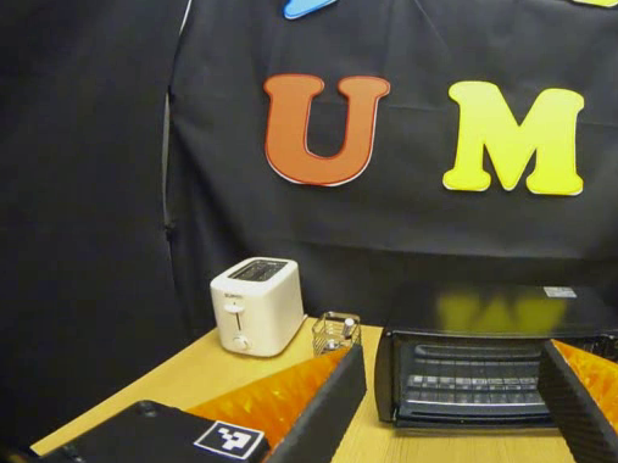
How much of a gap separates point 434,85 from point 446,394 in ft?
2.268

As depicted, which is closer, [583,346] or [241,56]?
[583,346]

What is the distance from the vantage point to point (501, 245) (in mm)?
749

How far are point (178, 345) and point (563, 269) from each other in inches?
39.68

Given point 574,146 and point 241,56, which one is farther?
point 241,56

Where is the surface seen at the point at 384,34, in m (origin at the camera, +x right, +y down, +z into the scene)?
(0.141, -0.507, 0.776)

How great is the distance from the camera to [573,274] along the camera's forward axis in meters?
0.700

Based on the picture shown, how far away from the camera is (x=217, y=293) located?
0.642 meters

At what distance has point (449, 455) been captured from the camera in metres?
0.386

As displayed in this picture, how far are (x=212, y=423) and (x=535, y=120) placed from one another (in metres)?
0.854

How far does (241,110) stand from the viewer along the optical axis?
0.900m

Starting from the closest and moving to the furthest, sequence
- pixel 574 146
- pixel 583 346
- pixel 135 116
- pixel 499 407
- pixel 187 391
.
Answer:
pixel 583 346, pixel 499 407, pixel 187 391, pixel 574 146, pixel 135 116

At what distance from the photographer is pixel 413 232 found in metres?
0.811

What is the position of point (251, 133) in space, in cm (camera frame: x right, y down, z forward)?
(-14.7, -25.3, 90.3)

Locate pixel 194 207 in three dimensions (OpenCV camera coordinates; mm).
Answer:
(-301, -58, 981)

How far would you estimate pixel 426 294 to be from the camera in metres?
0.535

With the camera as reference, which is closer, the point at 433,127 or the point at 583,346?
the point at 583,346

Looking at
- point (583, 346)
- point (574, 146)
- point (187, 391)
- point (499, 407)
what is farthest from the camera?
point (574, 146)

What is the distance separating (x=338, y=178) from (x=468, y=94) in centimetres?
35.7

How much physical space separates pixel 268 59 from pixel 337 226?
48.3 cm

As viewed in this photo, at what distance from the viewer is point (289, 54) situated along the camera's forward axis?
852 millimetres

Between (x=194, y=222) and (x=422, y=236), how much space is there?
0.572 metres

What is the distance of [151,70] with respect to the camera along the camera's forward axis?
82.7 cm
